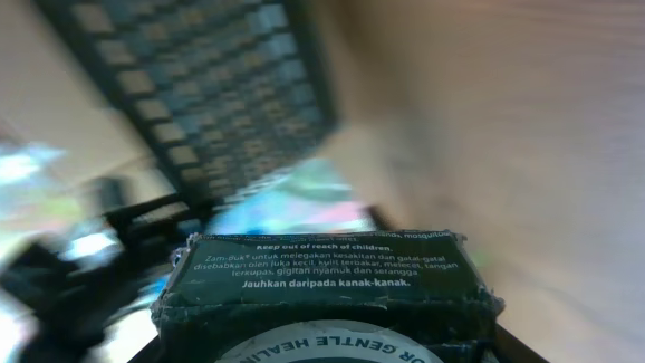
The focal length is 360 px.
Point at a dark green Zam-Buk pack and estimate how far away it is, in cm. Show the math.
Location: (301, 317)
Opposite edges: (153, 316), (496, 316)
Apparent size = 496 - 153 = 343 px
Actual size ≈ 6.0 cm
Depth = focal length * actual size / apparent size = 360 * 6.0 / 343 = 6.3 cm
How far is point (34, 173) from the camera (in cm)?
79.8
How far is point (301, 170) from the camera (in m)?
1.038
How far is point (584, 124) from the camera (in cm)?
17.1
